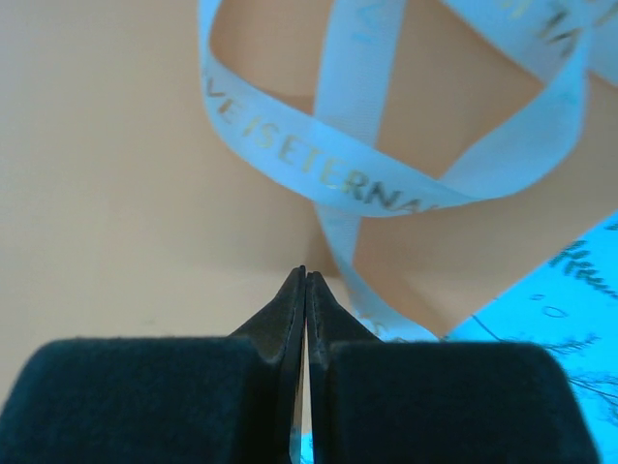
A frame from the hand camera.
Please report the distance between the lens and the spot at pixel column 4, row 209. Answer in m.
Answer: 0.170 m
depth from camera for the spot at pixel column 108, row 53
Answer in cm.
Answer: 14.2 cm
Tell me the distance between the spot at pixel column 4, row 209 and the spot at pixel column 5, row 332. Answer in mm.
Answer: 68 mm
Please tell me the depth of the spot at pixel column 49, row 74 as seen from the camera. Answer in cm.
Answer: 14.8 cm
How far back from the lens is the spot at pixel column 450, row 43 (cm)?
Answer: 12.3 cm
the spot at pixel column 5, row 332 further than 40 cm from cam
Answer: Nope
